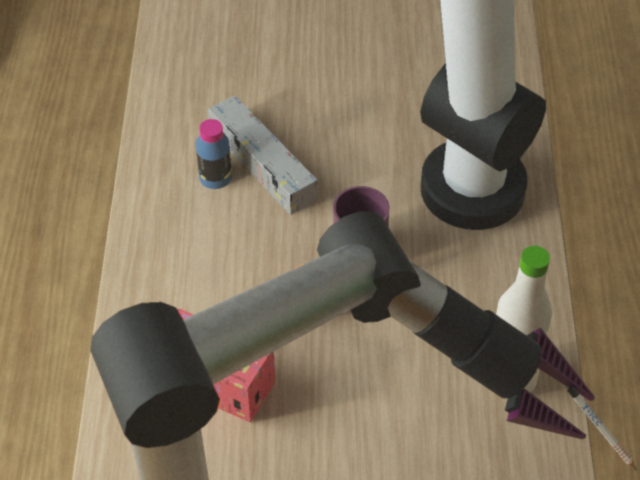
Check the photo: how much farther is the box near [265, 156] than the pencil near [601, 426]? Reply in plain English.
Measured from the camera, the box near [265, 156] sits behind the pencil near [601, 426] by 0.48 metres.
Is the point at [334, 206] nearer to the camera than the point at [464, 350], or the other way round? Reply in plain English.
Between the point at [334, 206] and the point at [464, 350], the nearer to the camera turns out to be the point at [464, 350].
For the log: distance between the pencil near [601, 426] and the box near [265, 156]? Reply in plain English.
The real-world distance between the pencil near [601, 426] and the box near [265, 156] is approximately 0.65 metres.
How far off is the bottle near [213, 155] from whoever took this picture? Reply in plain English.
From where the picture was taken, the bottle near [213, 155] is about 1.72 metres away.
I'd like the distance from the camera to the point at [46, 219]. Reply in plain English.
The point at [46, 219] lies at roughly 2.89 metres from the camera.
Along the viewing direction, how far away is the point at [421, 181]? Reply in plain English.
The point at [421, 181] sits 1.75 metres from the camera.
